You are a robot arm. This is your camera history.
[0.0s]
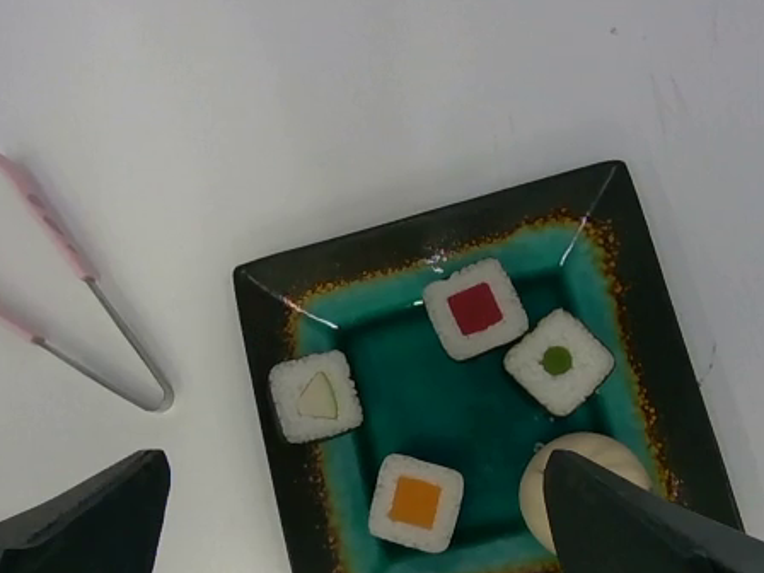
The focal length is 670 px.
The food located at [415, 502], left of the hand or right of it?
Right.
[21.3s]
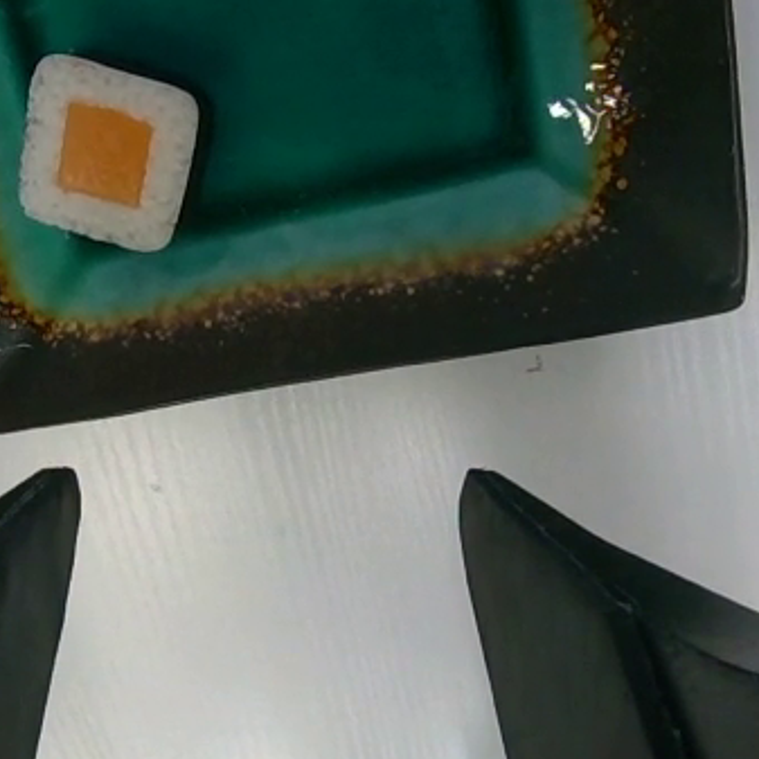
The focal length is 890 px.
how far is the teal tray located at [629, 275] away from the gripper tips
About 11 cm.
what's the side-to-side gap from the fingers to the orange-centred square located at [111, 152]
Left 4 cm.
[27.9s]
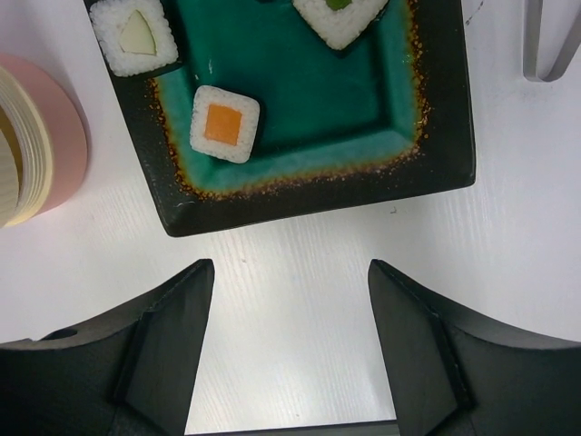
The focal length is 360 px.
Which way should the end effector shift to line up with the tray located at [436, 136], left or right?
Right.
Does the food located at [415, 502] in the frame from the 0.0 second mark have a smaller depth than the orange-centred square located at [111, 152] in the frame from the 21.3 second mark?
No.
